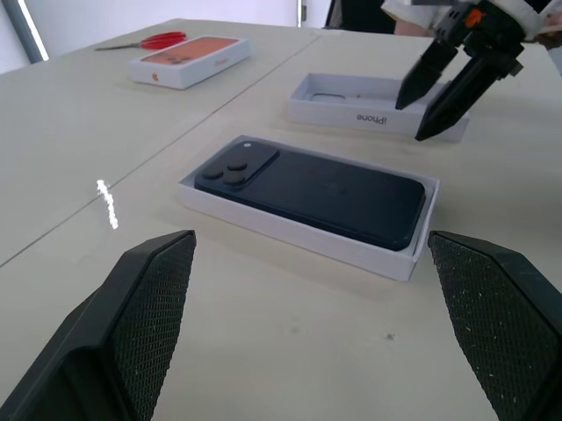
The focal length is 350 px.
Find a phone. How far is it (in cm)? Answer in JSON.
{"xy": [241, 179], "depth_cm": 24.6}
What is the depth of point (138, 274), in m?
0.07
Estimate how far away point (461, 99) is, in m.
0.27
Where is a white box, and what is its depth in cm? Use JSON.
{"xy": [395, 265], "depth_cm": 20.2}
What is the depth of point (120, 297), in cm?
6.3
